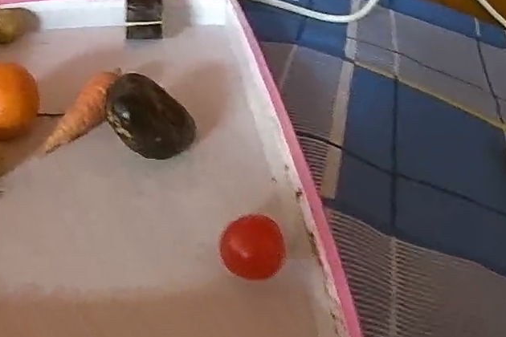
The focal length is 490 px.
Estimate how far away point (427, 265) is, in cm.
22.6
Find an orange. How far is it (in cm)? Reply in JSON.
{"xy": [1, 99], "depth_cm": 21.8}
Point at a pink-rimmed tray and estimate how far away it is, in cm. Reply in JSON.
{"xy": [322, 244], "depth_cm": 18.8}
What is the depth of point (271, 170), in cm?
24.4
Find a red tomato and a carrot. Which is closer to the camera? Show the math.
Red tomato: at (252, 246), depth ≈ 18.8 cm
Carrot: at (81, 111), depth ≈ 24.2 cm
Compare the depths: 18.8 < 24.2
Closer: red tomato
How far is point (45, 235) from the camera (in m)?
0.20
